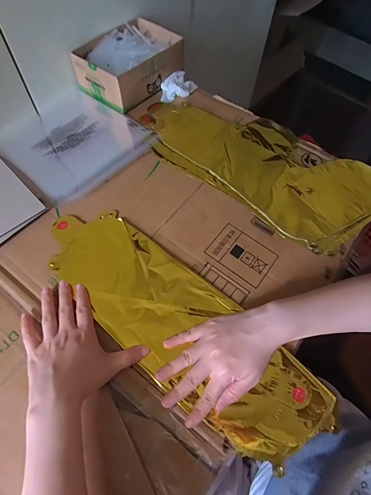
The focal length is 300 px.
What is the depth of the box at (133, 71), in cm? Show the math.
Edges: (83, 91), (181, 36)
Physical size ≈ 22.3 cm
Size in the image = √((181 − 83)² + (91 − 36)²) = 112 px
Distance = focal length × physical size / size in the image = 300 × 22.3 / 112 = 59.7 cm
